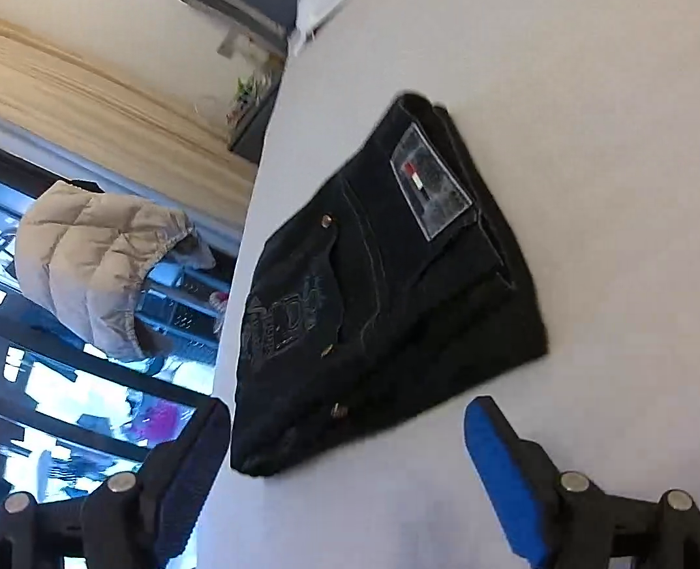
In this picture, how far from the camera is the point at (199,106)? About 189 cm
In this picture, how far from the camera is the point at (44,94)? About 127 cm
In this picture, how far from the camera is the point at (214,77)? About 179 cm
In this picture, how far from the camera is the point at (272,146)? About 82 cm
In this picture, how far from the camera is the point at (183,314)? About 149 cm
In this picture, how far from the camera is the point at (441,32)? About 41 cm
